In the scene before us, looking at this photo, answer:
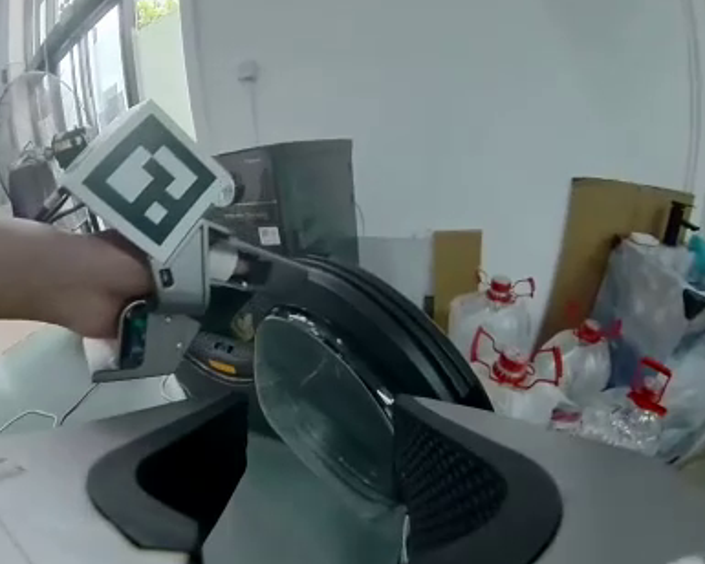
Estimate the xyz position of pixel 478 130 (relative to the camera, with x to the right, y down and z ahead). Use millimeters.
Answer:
(461, -530, 871)

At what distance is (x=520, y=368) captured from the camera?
1.663 feet

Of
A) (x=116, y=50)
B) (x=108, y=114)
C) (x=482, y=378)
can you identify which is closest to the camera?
(x=482, y=378)

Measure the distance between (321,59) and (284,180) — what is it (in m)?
0.807

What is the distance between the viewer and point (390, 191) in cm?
106.6

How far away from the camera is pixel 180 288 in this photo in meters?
0.141

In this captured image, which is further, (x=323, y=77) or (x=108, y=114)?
(x=108, y=114)

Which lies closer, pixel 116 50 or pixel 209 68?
pixel 209 68

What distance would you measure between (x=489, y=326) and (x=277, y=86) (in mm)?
1196

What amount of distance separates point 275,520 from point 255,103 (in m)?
1.500

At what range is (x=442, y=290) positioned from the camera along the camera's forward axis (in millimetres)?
1154

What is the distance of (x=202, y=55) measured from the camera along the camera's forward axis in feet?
3.122

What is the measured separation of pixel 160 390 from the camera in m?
0.954

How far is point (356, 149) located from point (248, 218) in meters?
0.724

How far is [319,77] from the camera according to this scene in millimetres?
914

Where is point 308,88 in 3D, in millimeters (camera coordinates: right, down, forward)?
(-163, -770, 944)

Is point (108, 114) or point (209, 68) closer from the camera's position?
point (209, 68)

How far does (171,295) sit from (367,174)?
1.032 meters

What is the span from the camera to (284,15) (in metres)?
0.809

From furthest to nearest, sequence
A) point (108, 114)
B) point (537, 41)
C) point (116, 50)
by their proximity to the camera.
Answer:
point (108, 114), point (116, 50), point (537, 41)

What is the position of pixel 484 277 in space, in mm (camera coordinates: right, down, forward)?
(547, -15, 1102)

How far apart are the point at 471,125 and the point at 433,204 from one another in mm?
325

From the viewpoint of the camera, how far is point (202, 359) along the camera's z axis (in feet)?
2.503
